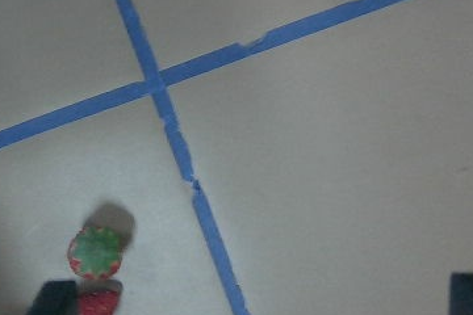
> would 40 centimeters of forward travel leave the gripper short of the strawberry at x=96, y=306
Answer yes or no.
No.
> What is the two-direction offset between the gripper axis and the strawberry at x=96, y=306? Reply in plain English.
That's 8.3 centimeters left and 10.1 centimeters down.
